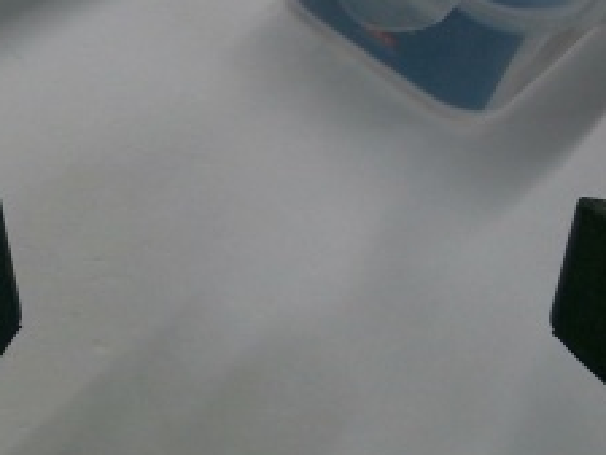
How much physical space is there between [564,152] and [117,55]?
13.7 cm

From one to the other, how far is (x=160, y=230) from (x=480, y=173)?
0.091 metres

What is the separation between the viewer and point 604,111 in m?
0.190

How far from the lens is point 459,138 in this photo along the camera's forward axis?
0.176 meters

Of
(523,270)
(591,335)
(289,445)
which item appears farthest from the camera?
(523,270)

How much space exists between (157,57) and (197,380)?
0.102 metres

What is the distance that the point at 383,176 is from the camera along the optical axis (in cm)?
16.5

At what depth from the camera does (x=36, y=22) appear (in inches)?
7.06

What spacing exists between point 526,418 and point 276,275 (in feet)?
0.213

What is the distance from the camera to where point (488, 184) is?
0.554 feet

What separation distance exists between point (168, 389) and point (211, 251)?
3.6 centimetres

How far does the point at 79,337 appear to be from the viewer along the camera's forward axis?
0.130 meters

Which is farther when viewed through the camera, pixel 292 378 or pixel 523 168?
pixel 523 168

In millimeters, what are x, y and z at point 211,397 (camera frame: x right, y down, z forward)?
(-20, 37, 127)

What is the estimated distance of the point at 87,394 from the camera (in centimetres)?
12.3

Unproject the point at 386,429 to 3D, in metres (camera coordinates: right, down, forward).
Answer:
(0.018, 0.044, 0.129)

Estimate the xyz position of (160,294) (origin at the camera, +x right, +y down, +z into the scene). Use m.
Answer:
(-0.034, 0.016, 0.138)

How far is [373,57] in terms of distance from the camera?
0.620 feet

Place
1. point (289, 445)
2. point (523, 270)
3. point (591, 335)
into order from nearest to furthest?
1. point (591, 335)
2. point (289, 445)
3. point (523, 270)

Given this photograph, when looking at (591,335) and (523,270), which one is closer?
(591,335)

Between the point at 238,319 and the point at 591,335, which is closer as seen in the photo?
the point at 591,335

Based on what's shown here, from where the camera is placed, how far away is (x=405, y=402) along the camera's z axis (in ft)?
0.435

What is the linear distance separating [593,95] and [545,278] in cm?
7.3
